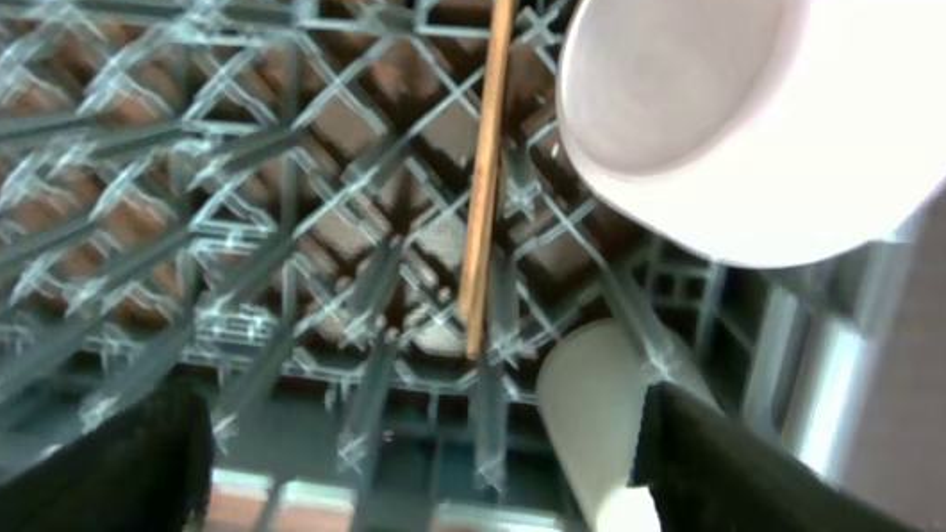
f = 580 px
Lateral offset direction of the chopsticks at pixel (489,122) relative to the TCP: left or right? right
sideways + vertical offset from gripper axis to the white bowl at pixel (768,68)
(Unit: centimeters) In gripper coordinates, pointing the fingers straight at the white bowl at pixel (768,68) calls for a shift of 8.7 centimeters to the right and 4.2 centimeters up.
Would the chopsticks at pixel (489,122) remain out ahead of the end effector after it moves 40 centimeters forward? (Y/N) N
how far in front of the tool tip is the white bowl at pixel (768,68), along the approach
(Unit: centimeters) The white bowl at pixel (768,68) is 7.1 centimeters ahead.
